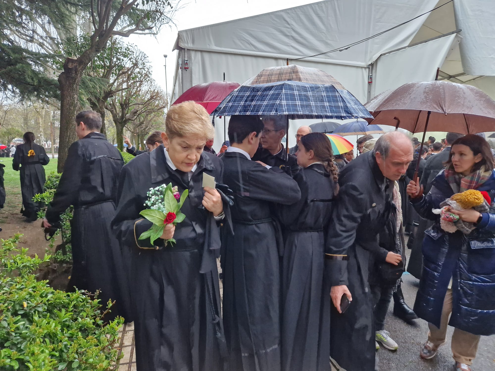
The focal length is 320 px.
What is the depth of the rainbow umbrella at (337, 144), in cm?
443.0
